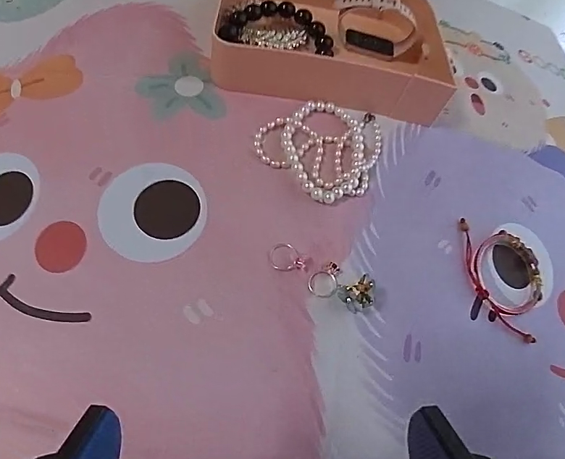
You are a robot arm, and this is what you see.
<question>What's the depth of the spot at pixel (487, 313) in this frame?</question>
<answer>~281mm</answer>
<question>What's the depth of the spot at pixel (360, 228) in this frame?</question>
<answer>~290mm</answer>
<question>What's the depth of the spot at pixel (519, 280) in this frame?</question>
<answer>~298mm</answer>
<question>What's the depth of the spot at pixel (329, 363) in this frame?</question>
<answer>~249mm</answer>
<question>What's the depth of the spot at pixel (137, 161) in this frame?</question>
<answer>~285mm</answer>
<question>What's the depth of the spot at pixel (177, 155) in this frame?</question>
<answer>~291mm</answer>
